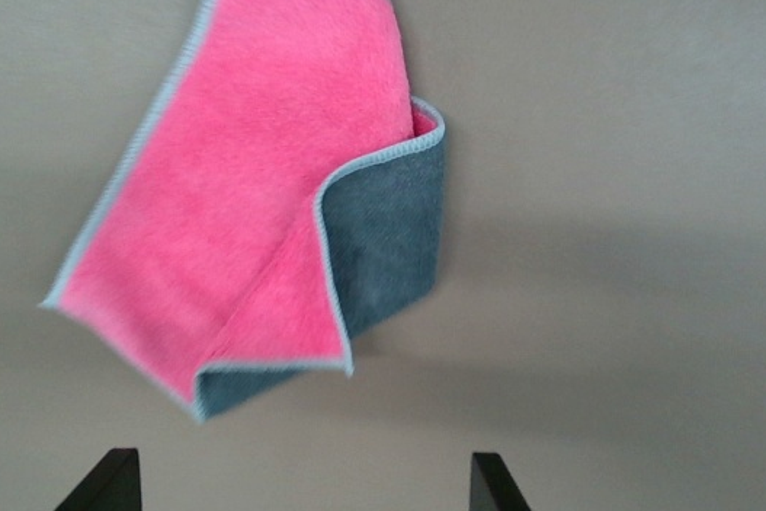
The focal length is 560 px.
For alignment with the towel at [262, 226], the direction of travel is left.
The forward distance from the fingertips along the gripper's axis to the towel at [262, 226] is 12.3 centimetres.
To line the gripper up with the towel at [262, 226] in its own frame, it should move 3.1 centimetres to the left and 6.2 centimetres up.
